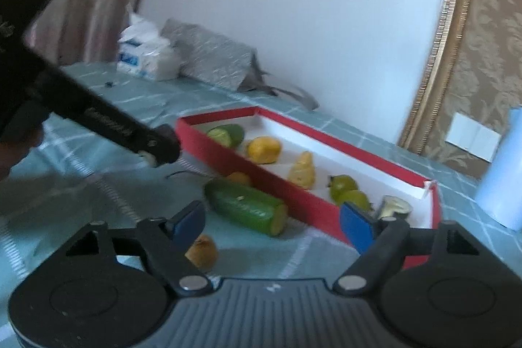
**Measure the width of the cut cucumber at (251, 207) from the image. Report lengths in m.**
0.033

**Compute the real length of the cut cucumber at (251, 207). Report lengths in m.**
0.076

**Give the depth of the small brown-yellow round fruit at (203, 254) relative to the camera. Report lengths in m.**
0.156

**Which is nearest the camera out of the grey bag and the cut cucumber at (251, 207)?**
cut cucumber

